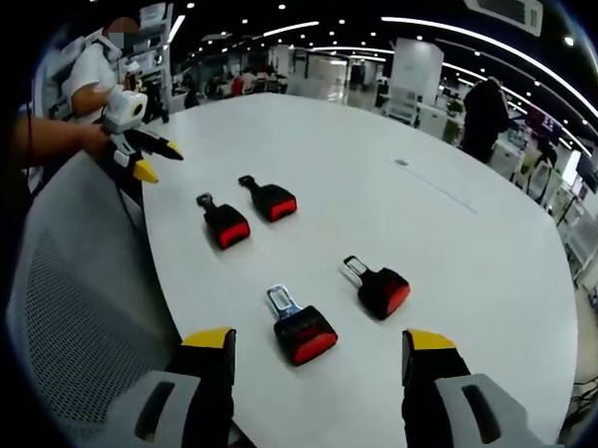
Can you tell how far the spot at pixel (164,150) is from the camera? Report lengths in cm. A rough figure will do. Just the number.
30
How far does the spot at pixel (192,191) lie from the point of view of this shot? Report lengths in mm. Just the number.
398
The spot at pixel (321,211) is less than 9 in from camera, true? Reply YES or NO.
NO
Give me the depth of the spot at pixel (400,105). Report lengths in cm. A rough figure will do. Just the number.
246
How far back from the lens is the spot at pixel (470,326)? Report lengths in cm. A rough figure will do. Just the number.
19
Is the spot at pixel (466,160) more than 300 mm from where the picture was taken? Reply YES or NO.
YES
